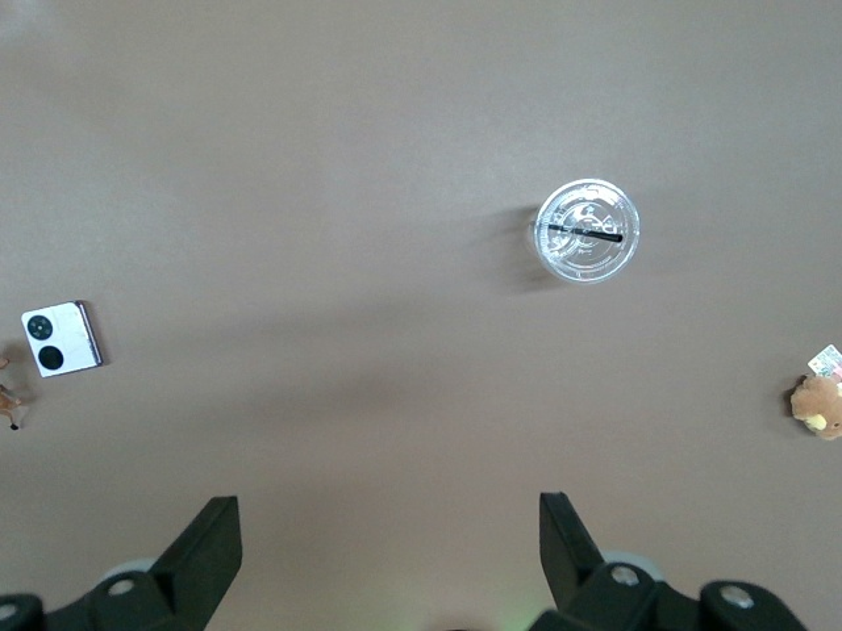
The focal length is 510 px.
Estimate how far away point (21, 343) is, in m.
0.650
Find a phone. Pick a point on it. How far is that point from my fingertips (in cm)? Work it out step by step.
Where the fingertips would meet: at (390, 502), depth ~ 16.4 cm
Phone: at (59, 334), depth ~ 62.8 cm
Forward = object depth - fingertip depth = 62.8 - 16.4 = 46.4 cm
Right of the fingertips ~ -44.3 cm
Down from the fingertips ~ -3.9 cm
Distance = sqrt(forward**2 + right**2 + down**2) = sqrt(46.4**2 + (-44.3)**2 + (-3.9)**2) = 64.3 cm
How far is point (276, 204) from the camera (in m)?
0.614
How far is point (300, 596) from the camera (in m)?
0.705
